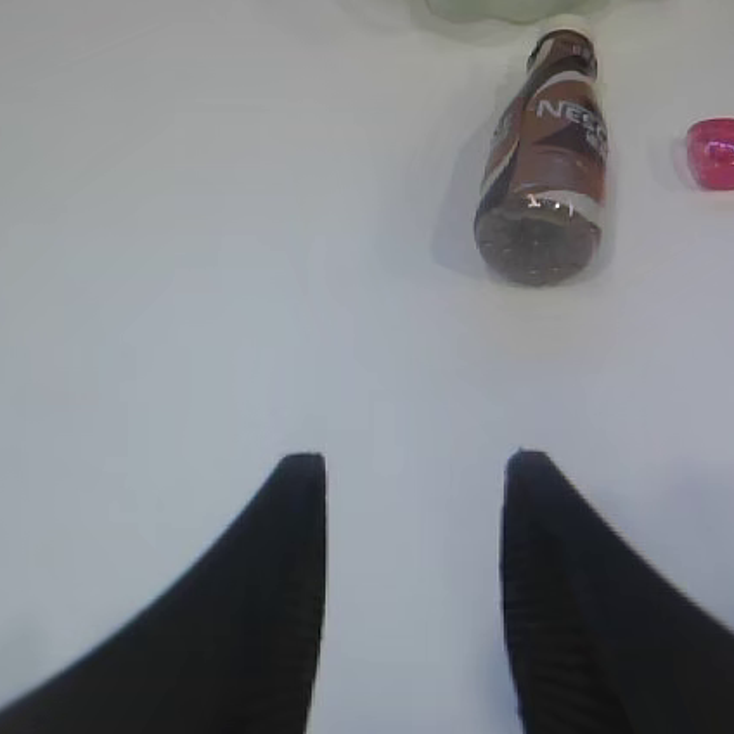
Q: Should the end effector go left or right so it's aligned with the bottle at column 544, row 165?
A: right
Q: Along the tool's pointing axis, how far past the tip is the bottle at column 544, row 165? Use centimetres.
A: ~27.5 cm
